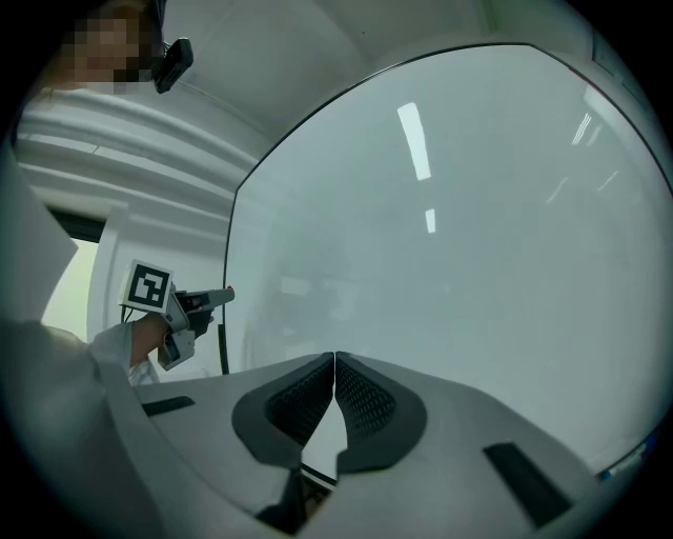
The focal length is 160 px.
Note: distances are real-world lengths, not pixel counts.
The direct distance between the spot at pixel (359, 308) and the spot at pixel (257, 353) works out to 27.5 cm.
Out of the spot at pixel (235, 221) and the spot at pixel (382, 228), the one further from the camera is the spot at pixel (235, 221).
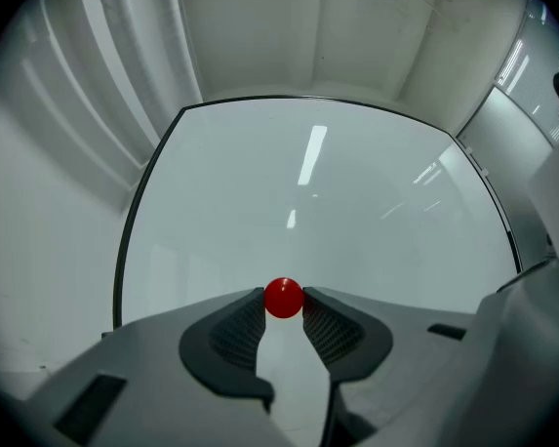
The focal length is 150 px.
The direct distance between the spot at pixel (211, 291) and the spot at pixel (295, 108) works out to 44.0 cm.
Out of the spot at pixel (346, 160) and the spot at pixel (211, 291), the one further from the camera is the spot at pixel (346, 160).
